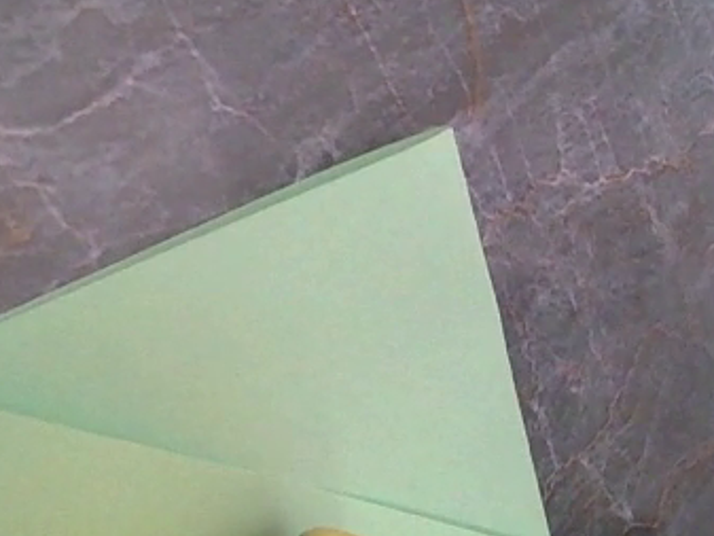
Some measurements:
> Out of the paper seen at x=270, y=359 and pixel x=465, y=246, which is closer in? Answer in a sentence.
Comparing how far the paper seen at x=270, y=359 and pixel x=465, y=246 are from the camera, the nearer is the paper seen at x=270, y=359.
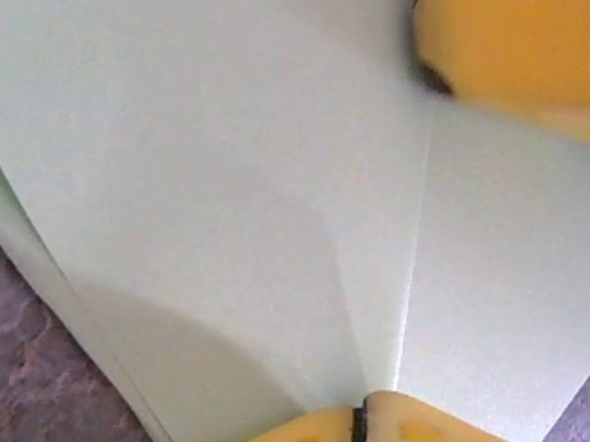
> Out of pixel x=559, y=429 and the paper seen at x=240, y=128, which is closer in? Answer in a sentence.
Comparing how far pixel x=559, y=429 and the paper seen at x=240, y=128 are from the camera, the nearer is the paper seen at x=240, y=128.
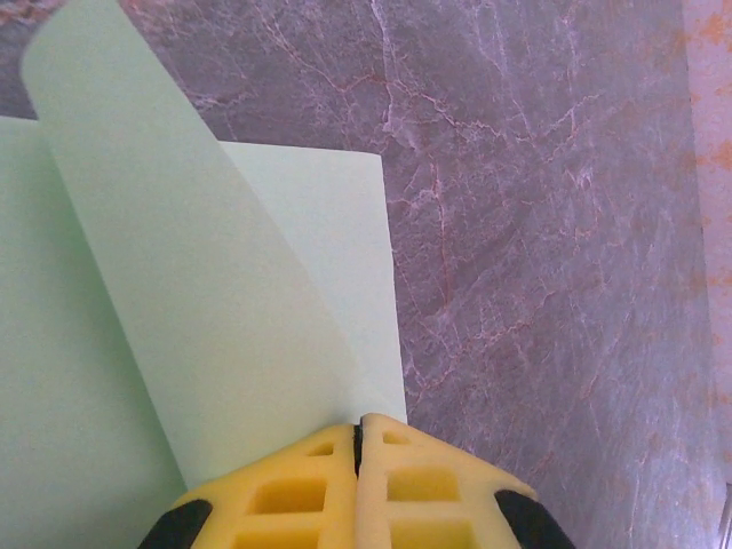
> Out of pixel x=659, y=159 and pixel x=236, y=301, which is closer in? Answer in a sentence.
Comparing how far pixel x=659, y=159 and pixel x=236, y=301 are from the camera, the nearer is pixel x=236, y=301.
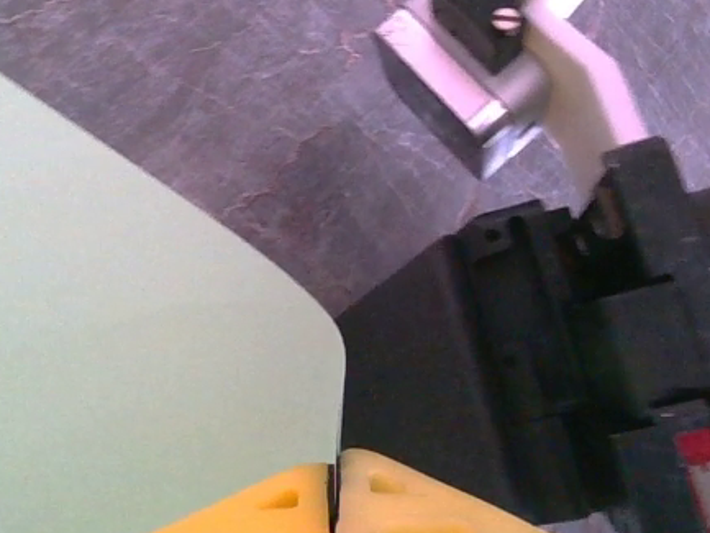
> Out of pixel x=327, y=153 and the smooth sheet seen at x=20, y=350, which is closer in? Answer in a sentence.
Comparing how far pixel x=327, y=153 and the smooth sheet seen at x=20, y=350 are from the camera, the nearer is the smooth sheet seen at x=20, y=350.
